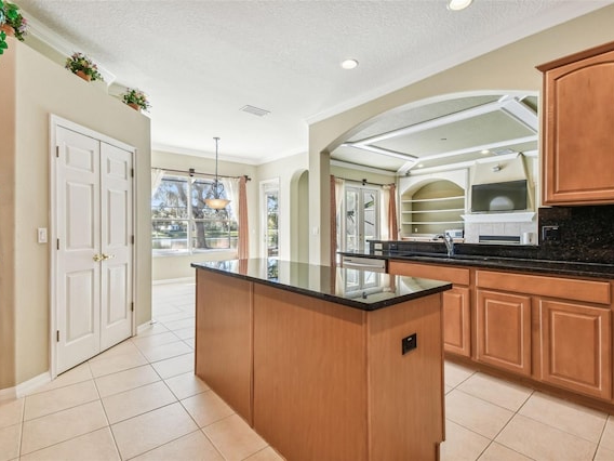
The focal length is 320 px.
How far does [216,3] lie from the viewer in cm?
240

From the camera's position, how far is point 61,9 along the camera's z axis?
2.49 metres

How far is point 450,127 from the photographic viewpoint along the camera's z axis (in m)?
5.01

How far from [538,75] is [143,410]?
3907mm

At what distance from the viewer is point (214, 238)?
24.2 ft

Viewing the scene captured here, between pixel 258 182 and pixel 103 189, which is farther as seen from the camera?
pixel 258 182

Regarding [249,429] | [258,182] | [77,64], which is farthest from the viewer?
[258,182]

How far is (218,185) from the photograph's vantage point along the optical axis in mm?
7353

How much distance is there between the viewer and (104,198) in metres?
3.21

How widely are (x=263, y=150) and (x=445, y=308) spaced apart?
5271 millimetres

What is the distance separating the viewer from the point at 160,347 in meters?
3.31

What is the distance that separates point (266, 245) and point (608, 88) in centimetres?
663

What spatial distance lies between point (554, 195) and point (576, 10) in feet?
4.53

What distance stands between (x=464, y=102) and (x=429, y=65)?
1.10 m

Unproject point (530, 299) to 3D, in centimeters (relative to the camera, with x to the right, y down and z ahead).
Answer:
(166, 51, 229)

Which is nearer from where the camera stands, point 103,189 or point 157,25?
point 157,25

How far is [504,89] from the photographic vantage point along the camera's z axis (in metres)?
2.72

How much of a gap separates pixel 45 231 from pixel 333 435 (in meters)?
2.68

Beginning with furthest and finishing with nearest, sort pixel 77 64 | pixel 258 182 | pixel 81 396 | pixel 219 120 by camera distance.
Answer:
pixel 258 182, pixel 219 120, pixel 77 64, pixel 81 396

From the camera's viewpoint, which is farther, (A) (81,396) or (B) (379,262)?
(B) (379,262)

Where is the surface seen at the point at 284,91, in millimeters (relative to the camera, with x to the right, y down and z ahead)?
(-265, -1689, 3856)

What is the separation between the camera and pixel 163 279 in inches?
260

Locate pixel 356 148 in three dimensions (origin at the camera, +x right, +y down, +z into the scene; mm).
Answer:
(979, -1615, 6230)
